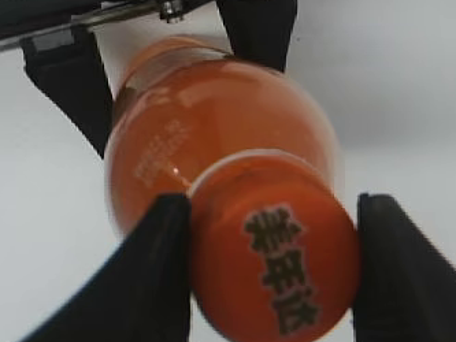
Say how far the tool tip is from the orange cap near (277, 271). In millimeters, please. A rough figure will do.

13 mm in a straight line.

